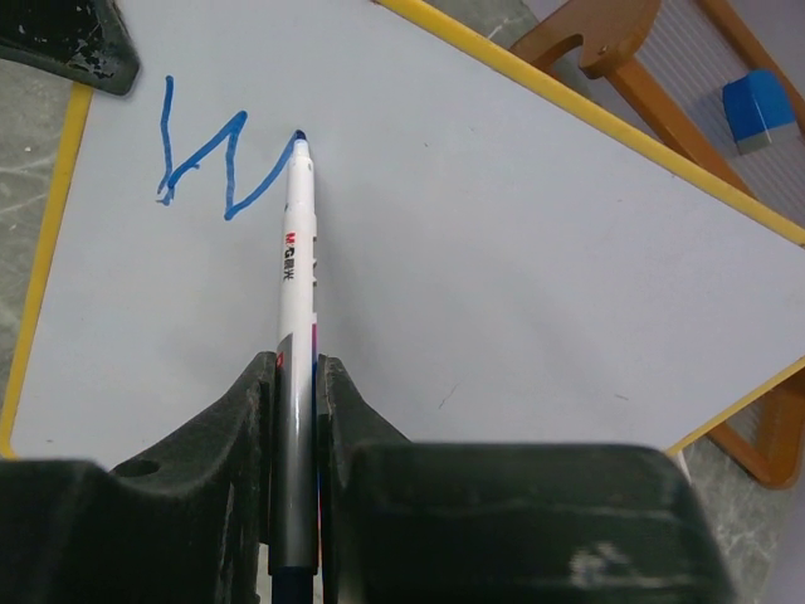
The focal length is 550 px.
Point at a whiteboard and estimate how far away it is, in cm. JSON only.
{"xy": [557, 302], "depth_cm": 23.4}
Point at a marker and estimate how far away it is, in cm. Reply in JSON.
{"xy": [294, 497], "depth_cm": 11.0}
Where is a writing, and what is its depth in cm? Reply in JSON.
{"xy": [228, 132], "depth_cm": 17.1}
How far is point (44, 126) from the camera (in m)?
0.34
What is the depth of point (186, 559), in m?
0.06
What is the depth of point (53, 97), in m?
0.34
